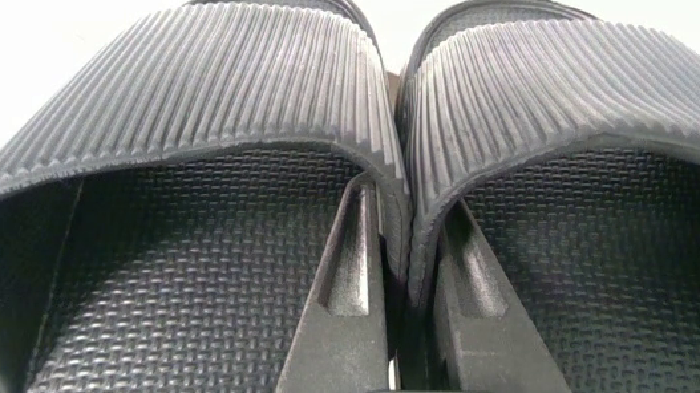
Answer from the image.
Q1. What is the distance between the camera and the point at x=243, y=308? Round it.
A1. 0.13 m

Q2. How far back from the lens is the point at x=616, y=274? Round it.
A2. 0.14 m

Q3. How far is the point at x=283, y=262 located from the point at x=581, y=226? Round it.
A3. 0.10 m

